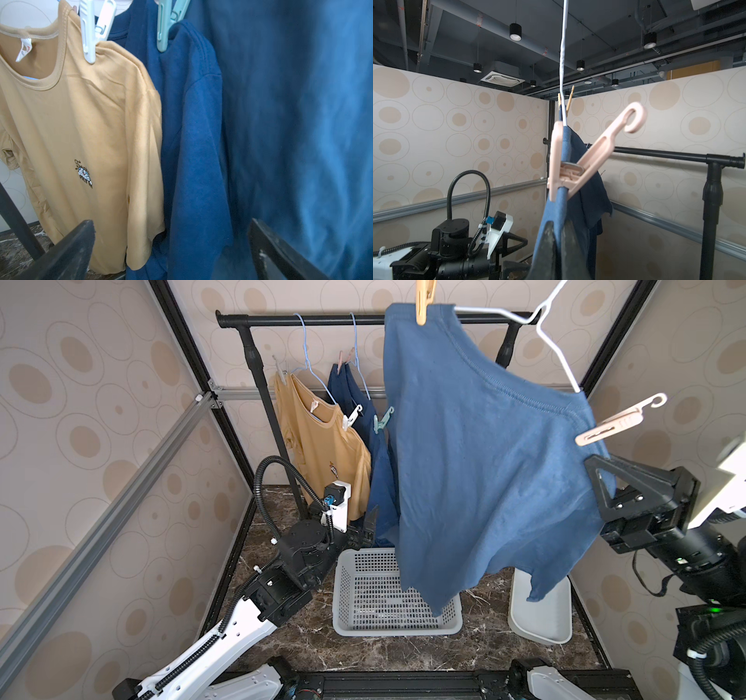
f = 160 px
Along where the gripper points, the separation between its tips and the navy shirt @ (191, 121) is 7.4 cm.
Projected onto the approach axis, the distance from the fingertips to the mustard shirt @ (75, 116) comes to 14.4 cm.
Depth aside, aligning with the mustard shirt @ (75, 116) needs a move of 13.3 cm to the left and 1.8 cm up.
To line the gripper up with the teal peg @ (164, 27), it should move 0.7 cm to the left and 11.5 cm up.
The straight-line distance between the gripper tips and the white peg @ (89, 31) is 19.6 cm.
The remaining forward travel before the fingers are even with the teal peg @ (164, 27) is 14.9 cm.
For the TCP to aim directly at the navy shirt @ (191, 121), the required in-plane correction is 1.8 cm to the right and 3.7 cm up.
